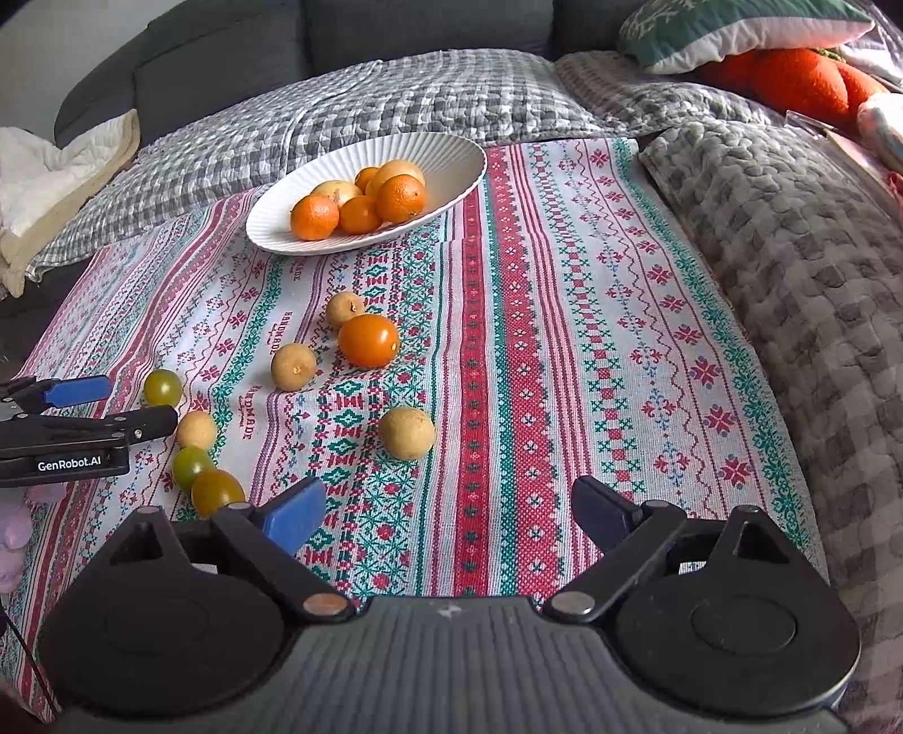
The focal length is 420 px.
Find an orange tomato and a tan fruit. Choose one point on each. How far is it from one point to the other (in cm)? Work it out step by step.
Orange tomato: at (368, 340), depth: about 22.7 cm
Tan fruit: at (407, 433), depth: about 18.8 cm
Offset in the image plane: about 5.2 cm
Depth offset = 22.7 - 18.8 = 3.9 cm
Straight-line distance = sqrt(offset in the image plane^2 + depth offset^2) = sqrt(5.2^2 + 3.9^2) = 6.5 cm
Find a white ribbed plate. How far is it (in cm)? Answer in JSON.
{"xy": [452, 153], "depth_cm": 34.0}
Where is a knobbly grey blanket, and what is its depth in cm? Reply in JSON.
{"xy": [790, 254], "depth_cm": 18.5}
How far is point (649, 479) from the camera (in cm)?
17.0
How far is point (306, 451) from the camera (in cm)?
21.1
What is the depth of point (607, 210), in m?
0.301
